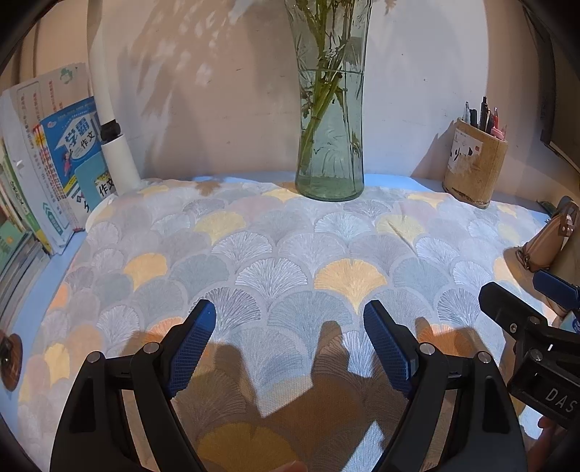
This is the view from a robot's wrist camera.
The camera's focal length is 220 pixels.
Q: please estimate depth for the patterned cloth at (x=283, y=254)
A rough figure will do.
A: approx. 19 cm
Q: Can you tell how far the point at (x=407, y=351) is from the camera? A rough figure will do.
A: approx. 7 cm
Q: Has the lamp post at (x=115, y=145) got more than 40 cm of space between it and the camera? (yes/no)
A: no
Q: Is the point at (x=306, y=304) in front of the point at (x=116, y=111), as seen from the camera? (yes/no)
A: yes
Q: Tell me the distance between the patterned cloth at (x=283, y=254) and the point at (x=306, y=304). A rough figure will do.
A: approx. 5 cm
